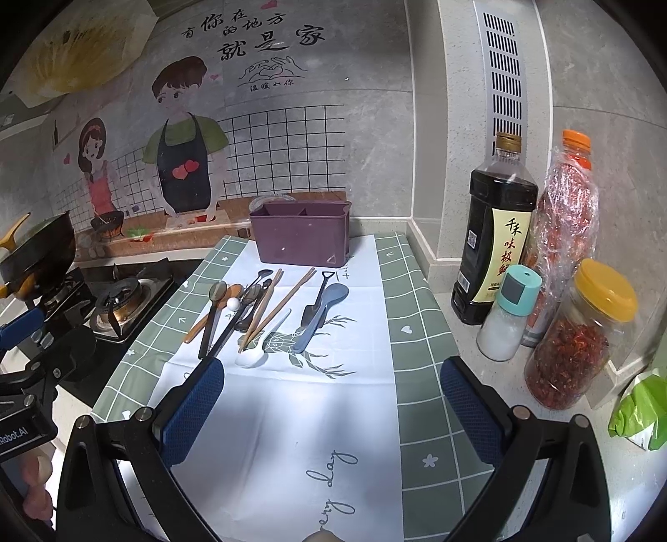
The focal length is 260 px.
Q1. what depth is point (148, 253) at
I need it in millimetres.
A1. 626 mm

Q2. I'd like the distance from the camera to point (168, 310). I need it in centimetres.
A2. 37.6 cm

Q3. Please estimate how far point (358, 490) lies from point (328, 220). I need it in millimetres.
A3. 393 mm

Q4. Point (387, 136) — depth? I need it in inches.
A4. 18.1 in

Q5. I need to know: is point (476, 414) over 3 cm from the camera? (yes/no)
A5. yes

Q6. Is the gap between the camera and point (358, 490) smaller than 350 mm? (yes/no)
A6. yes

